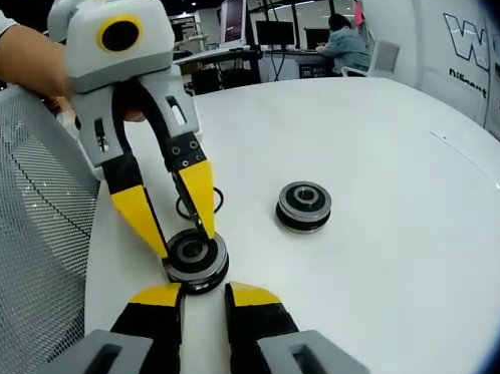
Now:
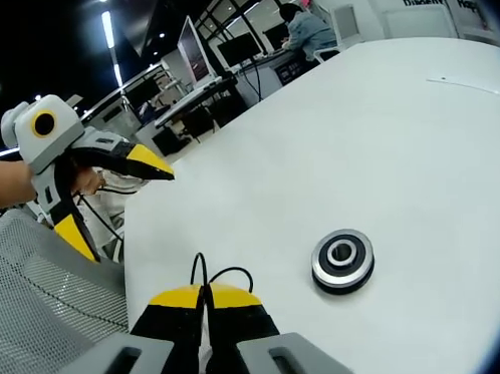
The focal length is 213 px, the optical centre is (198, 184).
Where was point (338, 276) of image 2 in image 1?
[299, 211]
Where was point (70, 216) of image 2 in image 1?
moved
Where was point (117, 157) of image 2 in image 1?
moved
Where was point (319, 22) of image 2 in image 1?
[361, 45]
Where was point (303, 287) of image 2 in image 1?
[265, 215]
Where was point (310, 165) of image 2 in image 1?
[299, 139]
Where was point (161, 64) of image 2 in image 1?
[194, 16]
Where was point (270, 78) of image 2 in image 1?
[292, 70]
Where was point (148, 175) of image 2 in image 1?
moved
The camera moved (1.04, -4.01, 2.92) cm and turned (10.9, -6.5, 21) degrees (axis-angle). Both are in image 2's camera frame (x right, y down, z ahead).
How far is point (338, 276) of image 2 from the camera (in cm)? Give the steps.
Same point in image 1: (299, 211)
Lens distortion: too large to triangulate
Depth ≈ 9.6 cm
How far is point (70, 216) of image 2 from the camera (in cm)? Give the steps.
Same point in image 1: it moved, so can't triangulate
Depth ≈ 15.0 cm
